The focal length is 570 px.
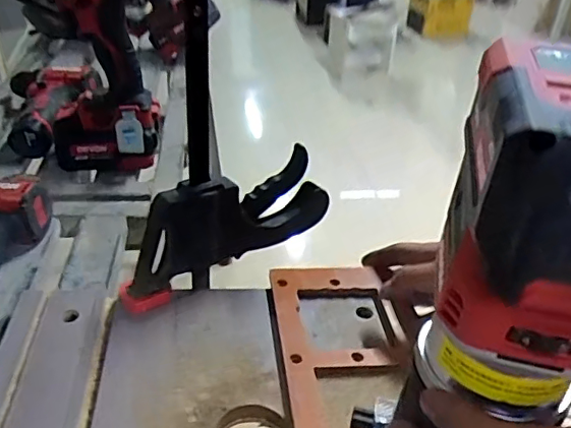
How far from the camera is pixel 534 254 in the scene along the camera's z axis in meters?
0.182

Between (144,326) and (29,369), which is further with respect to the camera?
(144,326)

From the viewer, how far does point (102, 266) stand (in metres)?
0.526

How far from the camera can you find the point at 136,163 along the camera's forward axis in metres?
0.670

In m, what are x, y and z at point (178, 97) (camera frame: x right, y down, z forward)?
(-0.159, -0.173, 0.840)

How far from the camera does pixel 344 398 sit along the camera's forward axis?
0.399 metres

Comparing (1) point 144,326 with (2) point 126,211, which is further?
(2) point 126,211

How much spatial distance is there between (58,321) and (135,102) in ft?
0.971

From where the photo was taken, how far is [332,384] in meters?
0.407

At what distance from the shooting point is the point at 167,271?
1.531 feet

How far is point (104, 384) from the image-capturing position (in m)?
0.386

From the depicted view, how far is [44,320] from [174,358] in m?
0.110

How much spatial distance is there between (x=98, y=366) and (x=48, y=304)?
0.072 metres

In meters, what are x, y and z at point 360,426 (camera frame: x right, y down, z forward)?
(0.046, 0.131, 0.347)

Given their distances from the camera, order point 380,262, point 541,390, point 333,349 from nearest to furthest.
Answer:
point 541,390 < point 333,349 < point 380,262

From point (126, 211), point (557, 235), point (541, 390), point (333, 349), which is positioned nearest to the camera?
point (557, 235)

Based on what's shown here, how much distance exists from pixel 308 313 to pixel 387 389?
8.9 centimetres

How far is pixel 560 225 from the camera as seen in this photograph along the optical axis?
0.175m

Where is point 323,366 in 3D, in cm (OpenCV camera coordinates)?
(2.7, 11.2, 41.3)

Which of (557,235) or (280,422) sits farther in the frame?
(280,422)

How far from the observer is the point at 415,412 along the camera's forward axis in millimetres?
294

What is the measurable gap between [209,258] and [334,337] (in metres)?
0.124

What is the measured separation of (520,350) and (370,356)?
20.6 centimetres
